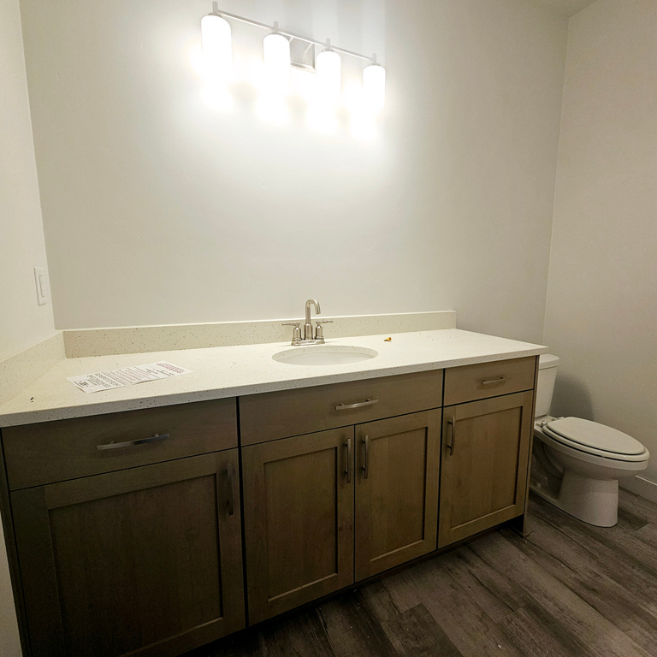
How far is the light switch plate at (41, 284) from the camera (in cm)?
125.0
